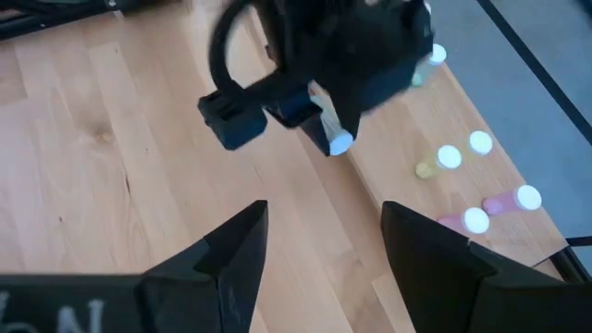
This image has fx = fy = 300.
1. Which image half, right or left, should the arm drop a lid in so it shares a side with the white cap near (475, 218)?
right
2. Turning the photo upside down by spinning it 180 degrees, on which side would the bottle near (442, 161) appear, right or left?
left
3. If the bottle near (442, 161) were slid sideways to the nearer side edge of the photo, which edge would it reach, left or right?
right
